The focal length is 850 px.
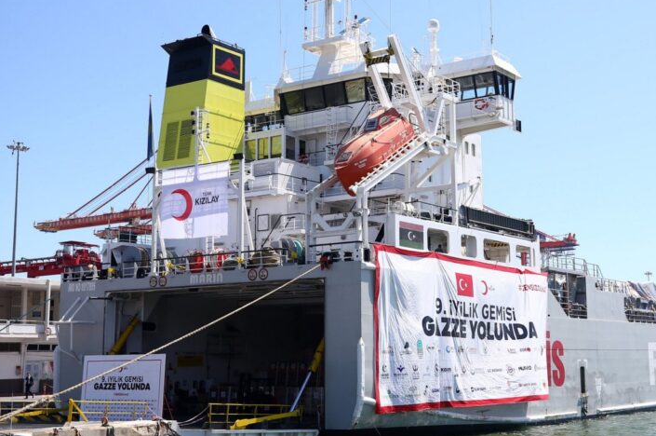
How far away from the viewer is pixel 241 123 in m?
28.3

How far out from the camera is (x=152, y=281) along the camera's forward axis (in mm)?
24931

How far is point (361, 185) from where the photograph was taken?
2392 centimetres

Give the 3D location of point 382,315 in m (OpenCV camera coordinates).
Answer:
(1.44, 2.55, 22.25)

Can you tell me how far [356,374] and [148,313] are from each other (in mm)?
8170

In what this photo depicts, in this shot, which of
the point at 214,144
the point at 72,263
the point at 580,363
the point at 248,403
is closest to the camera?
the point at 248,403

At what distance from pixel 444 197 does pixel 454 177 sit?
12.1 ft

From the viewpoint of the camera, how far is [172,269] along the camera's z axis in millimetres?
25563

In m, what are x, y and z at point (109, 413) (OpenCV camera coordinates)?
(-5.53, 4.93, 21.38)

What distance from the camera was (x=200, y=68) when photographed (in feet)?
90.2

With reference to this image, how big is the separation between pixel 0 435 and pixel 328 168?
1665cm

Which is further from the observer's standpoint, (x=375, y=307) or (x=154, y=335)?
(x=154, y=335)

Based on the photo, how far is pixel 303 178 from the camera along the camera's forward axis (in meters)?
30.2

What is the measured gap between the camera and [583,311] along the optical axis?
33963 mm

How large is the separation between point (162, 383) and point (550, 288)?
16997mm

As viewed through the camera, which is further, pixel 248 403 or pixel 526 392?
pixel 526 392

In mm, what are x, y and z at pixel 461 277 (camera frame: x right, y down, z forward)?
(3992, 1761, 25282)

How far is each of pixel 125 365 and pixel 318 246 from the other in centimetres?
641

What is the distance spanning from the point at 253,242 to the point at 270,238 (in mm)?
591

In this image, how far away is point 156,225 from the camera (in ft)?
84.4

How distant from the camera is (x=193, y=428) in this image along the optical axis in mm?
21542

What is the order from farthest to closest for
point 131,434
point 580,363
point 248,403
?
1. point 580,363
2. point 248,403
3. point 131,434
